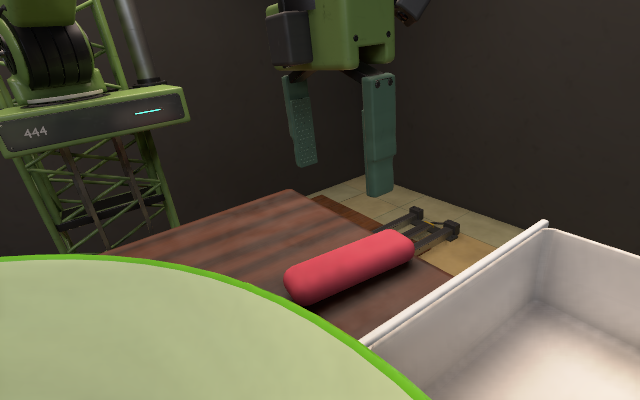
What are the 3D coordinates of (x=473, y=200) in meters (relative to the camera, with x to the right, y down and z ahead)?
(0.836, 0.003, 1.869)

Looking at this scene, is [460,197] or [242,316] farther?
[460,197]

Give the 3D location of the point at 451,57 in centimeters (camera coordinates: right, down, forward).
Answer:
(65.5, -71.0, 170.9)

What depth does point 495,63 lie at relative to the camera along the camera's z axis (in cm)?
154.1

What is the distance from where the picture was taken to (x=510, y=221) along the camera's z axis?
172.6 centimetres

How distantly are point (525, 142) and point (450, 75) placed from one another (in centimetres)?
49.9

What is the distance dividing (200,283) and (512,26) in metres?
1.702

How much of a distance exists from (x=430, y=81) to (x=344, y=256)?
1.749m

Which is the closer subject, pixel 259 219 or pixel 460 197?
pixel 259 219

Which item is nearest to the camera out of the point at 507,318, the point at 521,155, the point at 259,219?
the point at 507,318

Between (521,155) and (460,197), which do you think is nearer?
(521,155)

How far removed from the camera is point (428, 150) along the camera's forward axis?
2.019 meters

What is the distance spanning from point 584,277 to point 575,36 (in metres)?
1.416

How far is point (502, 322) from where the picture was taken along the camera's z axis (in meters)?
0.281

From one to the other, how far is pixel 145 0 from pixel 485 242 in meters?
1.908

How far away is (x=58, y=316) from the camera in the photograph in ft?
0.688

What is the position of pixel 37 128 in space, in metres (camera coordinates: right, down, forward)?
(-0.544, -0.138, 0.661)

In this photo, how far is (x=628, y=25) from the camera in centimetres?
114.3

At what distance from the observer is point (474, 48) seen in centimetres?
159.9

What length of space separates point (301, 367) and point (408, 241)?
9.50 inches

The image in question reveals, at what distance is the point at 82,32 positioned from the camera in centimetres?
72.4

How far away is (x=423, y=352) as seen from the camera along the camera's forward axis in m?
0.222

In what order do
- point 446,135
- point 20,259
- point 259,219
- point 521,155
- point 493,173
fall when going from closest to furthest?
point 20,259, point 259,219, point 521,155, point 493,173, point 446,135
